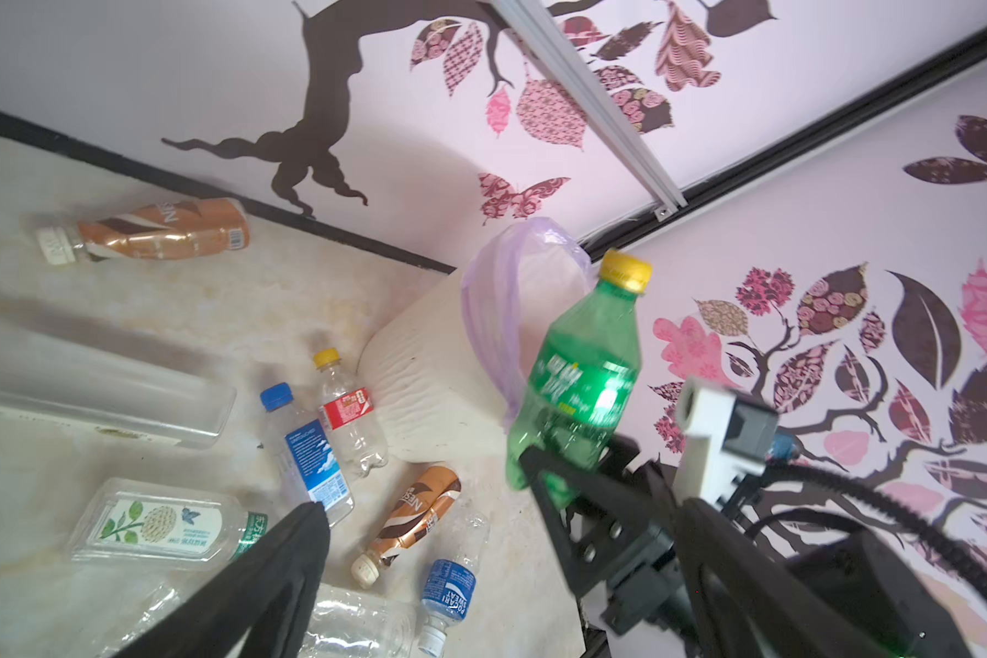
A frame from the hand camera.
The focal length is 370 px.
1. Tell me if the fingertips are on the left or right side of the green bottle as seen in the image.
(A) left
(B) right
A
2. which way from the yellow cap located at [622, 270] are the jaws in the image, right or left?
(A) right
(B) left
B
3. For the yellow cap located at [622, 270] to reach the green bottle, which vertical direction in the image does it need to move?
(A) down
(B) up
A
